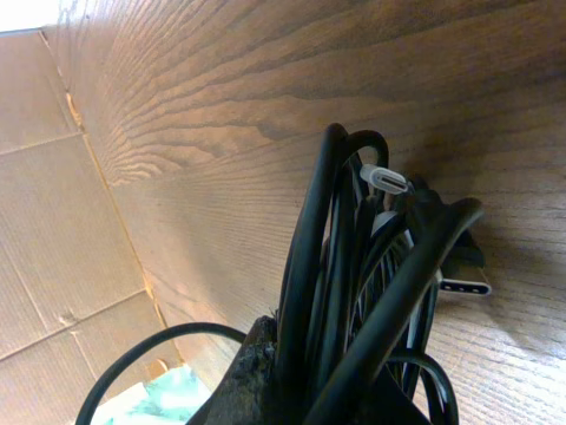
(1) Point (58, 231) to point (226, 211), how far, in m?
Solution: 0.651 m
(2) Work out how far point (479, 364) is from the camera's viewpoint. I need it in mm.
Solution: 143 mm
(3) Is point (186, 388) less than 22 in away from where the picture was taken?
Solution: no
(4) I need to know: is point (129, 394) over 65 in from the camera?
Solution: no
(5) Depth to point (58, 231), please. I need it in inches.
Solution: 31.6 in
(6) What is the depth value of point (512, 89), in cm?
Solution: 9.7 cm
